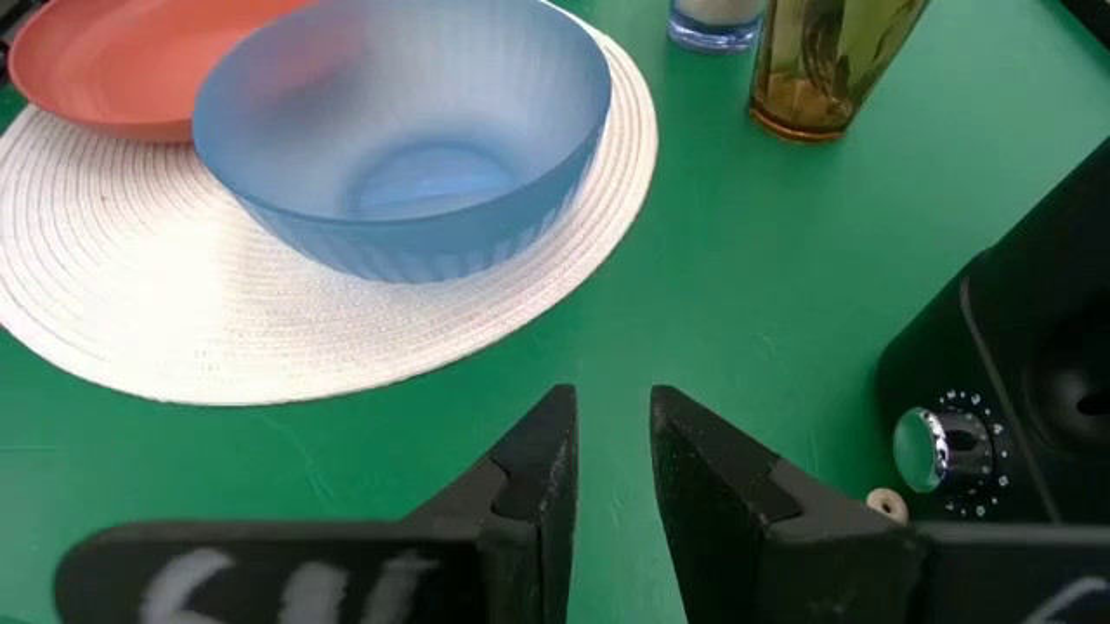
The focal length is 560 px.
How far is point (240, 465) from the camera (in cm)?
21.3
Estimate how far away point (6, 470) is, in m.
0.212
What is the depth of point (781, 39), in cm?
29.1
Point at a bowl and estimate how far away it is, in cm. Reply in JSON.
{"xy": [399, 123], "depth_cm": 31.3}
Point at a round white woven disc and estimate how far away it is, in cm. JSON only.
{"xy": [160, 297], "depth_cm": 25.6}
